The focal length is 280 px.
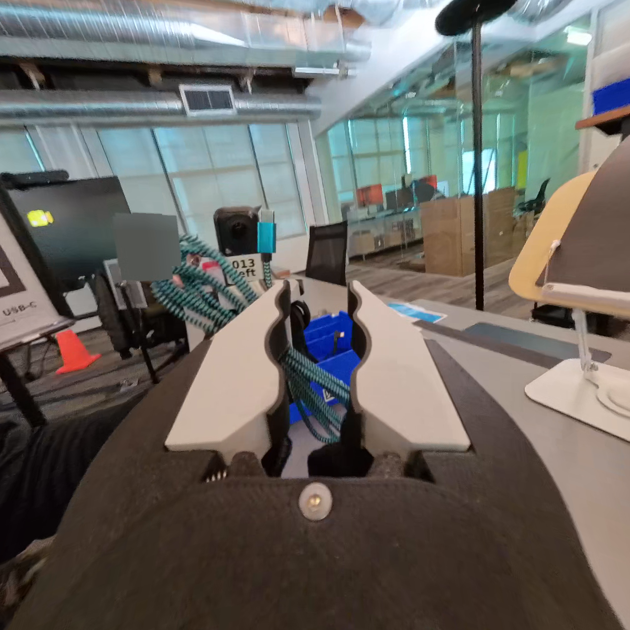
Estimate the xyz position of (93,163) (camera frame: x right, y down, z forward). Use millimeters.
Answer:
(-3090, -2134, 3896)

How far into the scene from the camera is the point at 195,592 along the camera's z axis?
4.1cm

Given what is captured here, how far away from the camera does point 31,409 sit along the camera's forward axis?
0.589 meters

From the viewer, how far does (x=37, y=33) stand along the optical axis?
2126mm

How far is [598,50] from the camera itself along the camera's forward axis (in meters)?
2.636

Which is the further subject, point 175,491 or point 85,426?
point 85,426

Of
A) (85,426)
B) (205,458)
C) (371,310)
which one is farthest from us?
(85,426)

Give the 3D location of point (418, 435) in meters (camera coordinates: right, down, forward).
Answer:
(0.024, 0.028, 0.064)

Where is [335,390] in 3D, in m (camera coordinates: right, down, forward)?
(0.013, 0.046, 0.170)

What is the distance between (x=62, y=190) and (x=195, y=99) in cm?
203.0

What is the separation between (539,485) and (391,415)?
0.101ft

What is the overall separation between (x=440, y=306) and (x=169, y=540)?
94.0 cm

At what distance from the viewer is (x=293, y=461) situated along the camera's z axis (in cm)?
41.9

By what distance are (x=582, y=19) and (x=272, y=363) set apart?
15.986 feet

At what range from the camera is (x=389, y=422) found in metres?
0.067

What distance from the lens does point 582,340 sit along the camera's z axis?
1.382 ft

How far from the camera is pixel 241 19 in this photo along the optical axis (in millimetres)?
2619

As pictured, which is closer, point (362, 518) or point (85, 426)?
point (362, 518)

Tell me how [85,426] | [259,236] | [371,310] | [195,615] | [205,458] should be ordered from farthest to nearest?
1. [85,426]
2. [259,236]
3. [371,310]
4. [205,458]
5. [195,615]

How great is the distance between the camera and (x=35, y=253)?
1.899 feet

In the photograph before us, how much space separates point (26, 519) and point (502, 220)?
443.4 cm

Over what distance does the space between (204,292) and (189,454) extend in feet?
0.311

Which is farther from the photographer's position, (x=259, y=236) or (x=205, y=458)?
(x=259, y=236)
